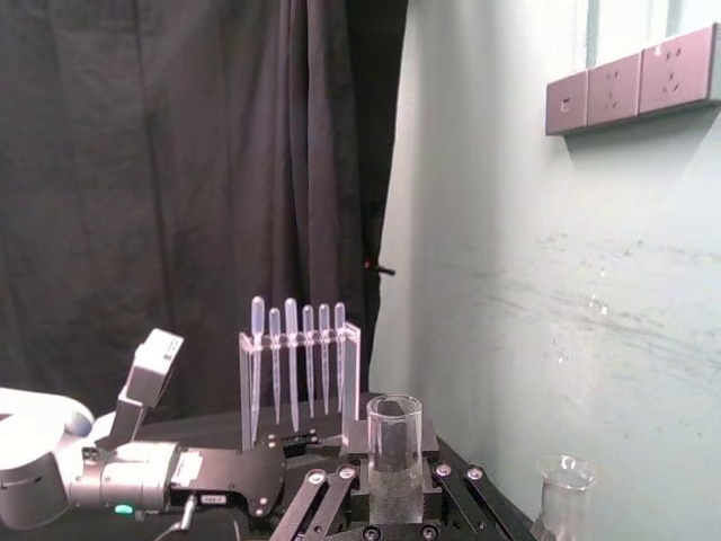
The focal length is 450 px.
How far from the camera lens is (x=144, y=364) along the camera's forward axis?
0.310 m

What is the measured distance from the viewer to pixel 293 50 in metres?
0.944

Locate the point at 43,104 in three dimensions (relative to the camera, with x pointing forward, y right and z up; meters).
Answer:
(1.078, -0.789, 0.426)

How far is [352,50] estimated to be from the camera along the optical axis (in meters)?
1.100

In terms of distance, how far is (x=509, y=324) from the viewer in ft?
3.110

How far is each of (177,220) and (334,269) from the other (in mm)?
503

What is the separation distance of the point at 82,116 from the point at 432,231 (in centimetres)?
94.3

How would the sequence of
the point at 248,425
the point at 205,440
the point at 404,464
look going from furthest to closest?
the point at 205,440, the point at 248,425, the point at 404,464

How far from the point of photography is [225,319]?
4.007 ft

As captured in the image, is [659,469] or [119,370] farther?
[119,370]

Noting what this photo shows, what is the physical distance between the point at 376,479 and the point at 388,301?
1434mm

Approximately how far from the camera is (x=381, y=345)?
65.22 inches

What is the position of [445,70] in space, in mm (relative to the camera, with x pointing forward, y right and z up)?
(1131, 207, 531)

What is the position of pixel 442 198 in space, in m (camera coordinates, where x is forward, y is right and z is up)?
(1.185, 0.207, 0.210)

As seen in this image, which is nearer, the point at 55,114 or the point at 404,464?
the point at 404,464

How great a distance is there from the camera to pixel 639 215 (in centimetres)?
65.4

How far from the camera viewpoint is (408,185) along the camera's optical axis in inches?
53.78

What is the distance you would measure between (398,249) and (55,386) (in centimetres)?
105.3

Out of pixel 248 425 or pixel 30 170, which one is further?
pixel 30 170

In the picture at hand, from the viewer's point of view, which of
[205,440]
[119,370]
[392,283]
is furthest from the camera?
[392,283]

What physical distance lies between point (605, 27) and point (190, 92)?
934 mm

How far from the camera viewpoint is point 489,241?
1.001 m

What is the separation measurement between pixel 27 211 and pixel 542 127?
4.000 ft
